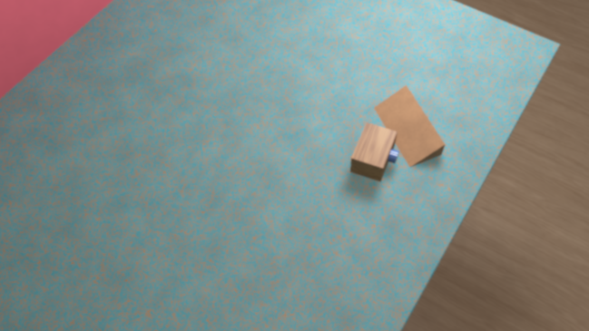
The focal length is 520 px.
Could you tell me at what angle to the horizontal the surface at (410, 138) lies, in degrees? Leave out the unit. 28
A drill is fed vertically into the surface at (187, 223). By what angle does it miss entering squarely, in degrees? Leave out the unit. 0
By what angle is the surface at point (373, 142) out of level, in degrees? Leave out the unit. 0
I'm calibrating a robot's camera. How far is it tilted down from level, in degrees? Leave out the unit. 58
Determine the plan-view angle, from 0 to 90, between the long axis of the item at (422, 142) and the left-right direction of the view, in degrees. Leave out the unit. 68
